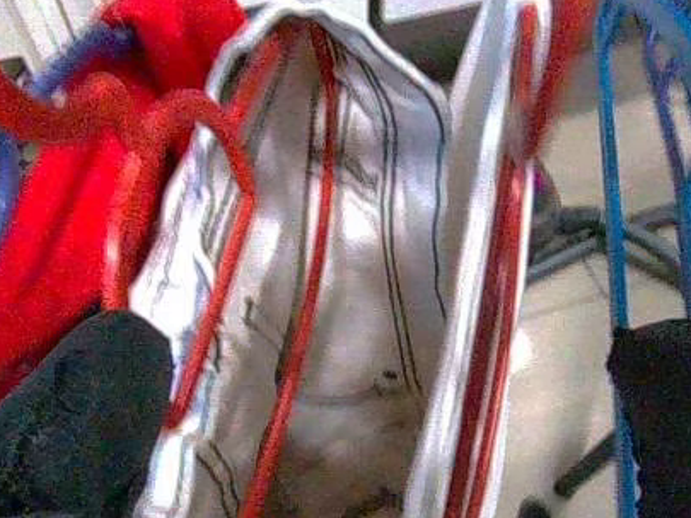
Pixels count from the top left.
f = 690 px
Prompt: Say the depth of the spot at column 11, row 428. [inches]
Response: 3 in

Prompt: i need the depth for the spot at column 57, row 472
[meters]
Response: 0.07 m

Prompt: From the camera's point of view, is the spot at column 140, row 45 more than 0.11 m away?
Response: yes

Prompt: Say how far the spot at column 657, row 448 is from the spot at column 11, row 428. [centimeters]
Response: 7 cm

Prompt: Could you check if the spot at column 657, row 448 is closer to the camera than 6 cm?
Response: no

